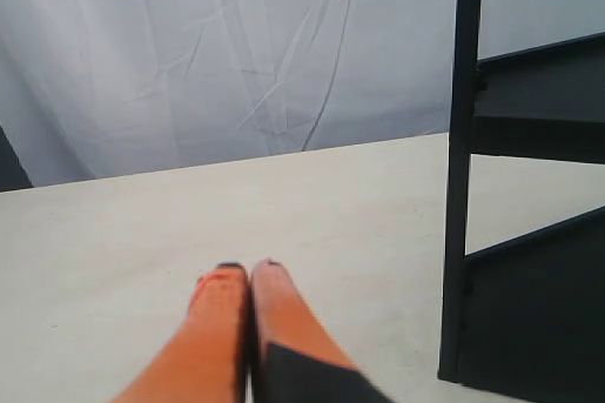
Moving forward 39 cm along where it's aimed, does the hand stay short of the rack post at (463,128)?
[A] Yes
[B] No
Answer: B
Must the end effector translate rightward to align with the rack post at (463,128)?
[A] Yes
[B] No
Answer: A
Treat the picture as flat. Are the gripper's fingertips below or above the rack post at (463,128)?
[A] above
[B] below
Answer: B
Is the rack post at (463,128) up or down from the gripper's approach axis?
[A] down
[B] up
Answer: A
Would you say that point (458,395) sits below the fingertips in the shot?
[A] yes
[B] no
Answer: A
